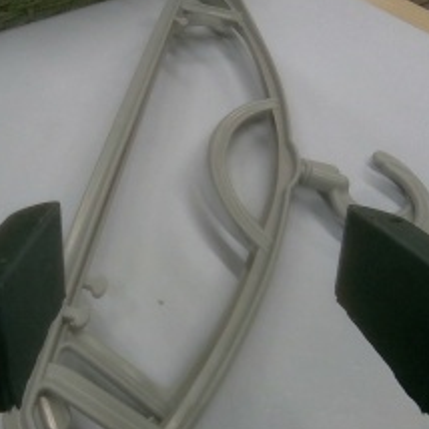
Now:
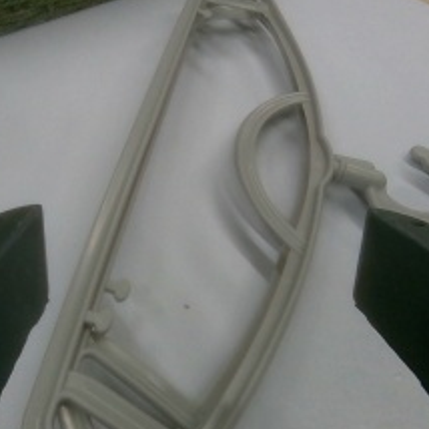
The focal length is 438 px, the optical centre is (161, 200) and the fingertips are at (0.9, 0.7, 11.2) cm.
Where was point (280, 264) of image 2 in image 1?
[249, 262]
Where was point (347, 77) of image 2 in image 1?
[316, 84]
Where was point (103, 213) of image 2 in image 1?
[81, 213]
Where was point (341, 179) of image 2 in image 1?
[307, 182]
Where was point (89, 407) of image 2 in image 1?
[67, 397]
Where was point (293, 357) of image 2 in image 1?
[260, 349]
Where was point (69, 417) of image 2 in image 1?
[48, 407]
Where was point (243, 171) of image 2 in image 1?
[216, 173]
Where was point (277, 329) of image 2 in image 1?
[245, 323]
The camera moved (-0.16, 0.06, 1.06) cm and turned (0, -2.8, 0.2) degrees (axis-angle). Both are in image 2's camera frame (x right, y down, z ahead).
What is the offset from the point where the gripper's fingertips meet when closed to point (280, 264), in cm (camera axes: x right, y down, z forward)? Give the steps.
Match in image 1: (249, 262)
Lens distortion: small
With the camera's turn undone = (249, 262) rotated by (0, 2.8, -0.2) degrees = (272, 262)
Parallax in x = 272 - 280 = -8 px, too small to triangulate
Estimated depth ≈ 20.9 cm
Right of the camera = (x - centre x) · depth / focal length = (280 - 161) · 20.9 / 438 = 5.7 cm
Down from the camera = (y - centre y) · depth / focal length = (264 - 200) · 20.9 / 438 = 3.1 cm
From the fingertips = (right, down, depth) - fingertips = (5.7, 3.1, 20.9) - (0.9, 0.7, 11.2) = (4.8, 2.4, 9.7) cm
If I closed now, would that point be between the fingertips? no
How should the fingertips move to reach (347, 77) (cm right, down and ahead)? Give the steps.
Match in image 1: (316, 84)
Lens distortion: small
With the camera's turn undone = (316, 84) rotated by (0, 2.8, -0.2) degrees = (340, 81)
Parallax in x = 340 - 347 = -7 px, too small to triangulate
Estimated depth ≈ 31.8 cm
Right of the camera = (x - centre x) · depth / focal length = (347 - 161) · 31.8 / 438 = 13.5 cm
Down from the camera = (y - centre y) · depth / focal length = (77 - 200) · 31.8 / 438 = -8.9 cm
From the fingertips = (right, down, depth) - fingertips = (13.5, -8.9, 31.8) - (0.9, 0.7, 11.2) = (12.6, -9.6, 20.6) cm
If I closed now, would that point be between the fingertips? no
